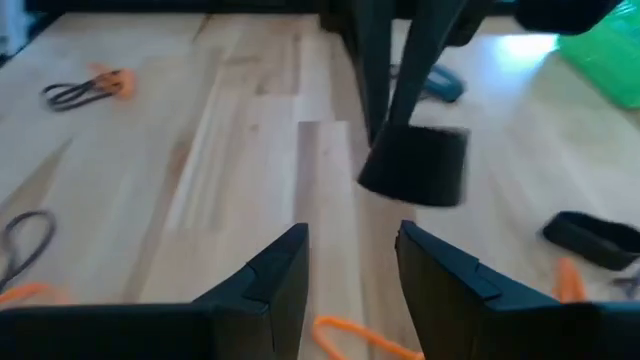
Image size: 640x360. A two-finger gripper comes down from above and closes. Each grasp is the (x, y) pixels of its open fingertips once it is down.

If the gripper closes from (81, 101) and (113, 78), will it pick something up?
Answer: No

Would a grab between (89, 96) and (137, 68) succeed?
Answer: Yes

